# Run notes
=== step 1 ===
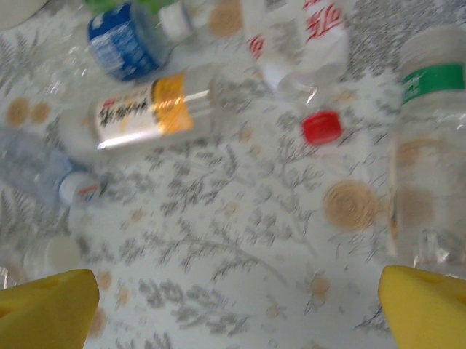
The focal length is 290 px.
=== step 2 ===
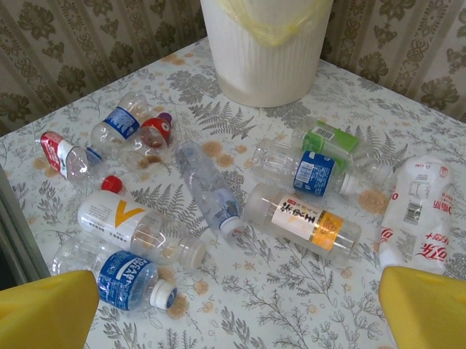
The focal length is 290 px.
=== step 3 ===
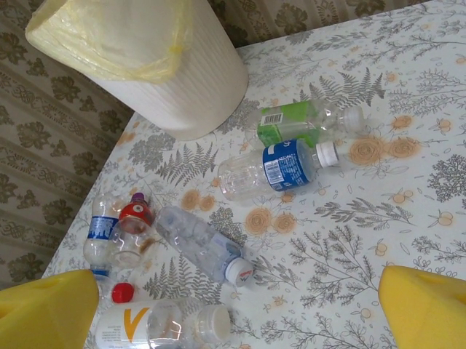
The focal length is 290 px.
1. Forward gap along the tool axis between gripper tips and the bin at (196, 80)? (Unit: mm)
About 417 mm.
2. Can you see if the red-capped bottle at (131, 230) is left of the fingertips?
Yes.
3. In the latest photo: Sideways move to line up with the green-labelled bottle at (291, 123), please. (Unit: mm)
Right by 77 mm.
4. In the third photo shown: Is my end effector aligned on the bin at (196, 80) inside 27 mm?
No.
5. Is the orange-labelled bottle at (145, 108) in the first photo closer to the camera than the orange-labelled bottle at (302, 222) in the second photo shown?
Yes.
